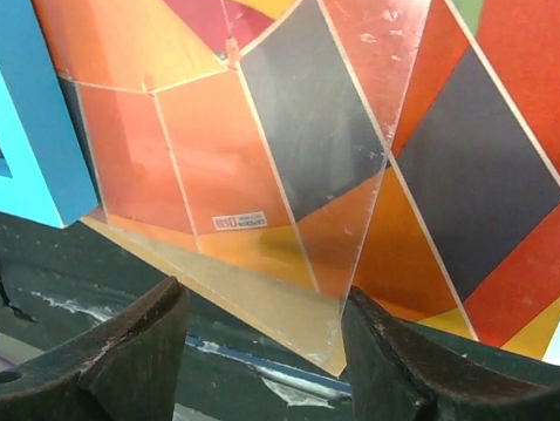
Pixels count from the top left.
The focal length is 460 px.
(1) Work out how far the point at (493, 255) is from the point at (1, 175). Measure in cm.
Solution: About 19.0 cm.
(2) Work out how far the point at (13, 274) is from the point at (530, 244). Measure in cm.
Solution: About 29.3 cm.
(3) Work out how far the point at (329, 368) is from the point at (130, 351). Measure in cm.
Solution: About 11.4 cm.
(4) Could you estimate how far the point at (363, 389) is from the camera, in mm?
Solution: I'd estimate 106 mm.
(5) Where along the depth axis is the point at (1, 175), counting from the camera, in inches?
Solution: Approximately 7.5 in.
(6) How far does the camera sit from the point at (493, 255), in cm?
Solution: That's 13.0 cm.
